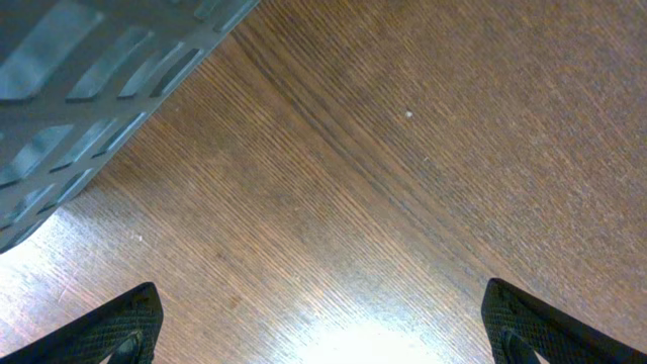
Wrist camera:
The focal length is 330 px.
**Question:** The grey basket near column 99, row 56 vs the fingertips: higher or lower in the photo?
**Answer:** In the photo, the grey basket near column 99, row 56 appears higher than the fingertips.

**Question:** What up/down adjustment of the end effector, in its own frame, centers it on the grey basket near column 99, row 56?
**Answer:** Estimate: 6.5 cm up.

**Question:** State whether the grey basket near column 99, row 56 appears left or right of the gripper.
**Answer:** Left, I think.

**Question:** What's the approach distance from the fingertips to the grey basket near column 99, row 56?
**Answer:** 1.9 cm ahead.

